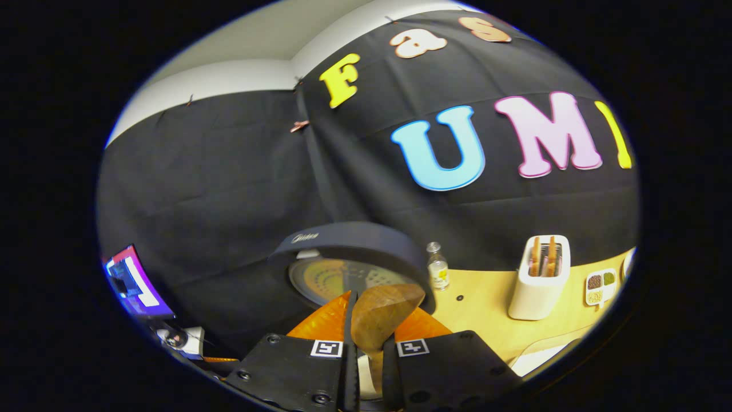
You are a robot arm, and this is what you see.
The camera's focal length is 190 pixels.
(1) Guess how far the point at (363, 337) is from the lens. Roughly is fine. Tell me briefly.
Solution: About 0.07 metres from the camera.
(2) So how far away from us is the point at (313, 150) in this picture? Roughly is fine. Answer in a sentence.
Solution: It's roughly 0.85 metres from the lens.
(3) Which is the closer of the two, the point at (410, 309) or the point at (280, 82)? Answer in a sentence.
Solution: That's the point at (410, 309).
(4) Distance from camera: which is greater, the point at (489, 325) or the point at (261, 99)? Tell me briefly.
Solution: The point at (261, 99).
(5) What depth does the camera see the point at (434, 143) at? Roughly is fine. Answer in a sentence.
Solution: It's roughly 0.60 metres from the lens.
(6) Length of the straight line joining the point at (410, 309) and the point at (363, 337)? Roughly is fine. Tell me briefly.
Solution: Approximately 0.03 metres.
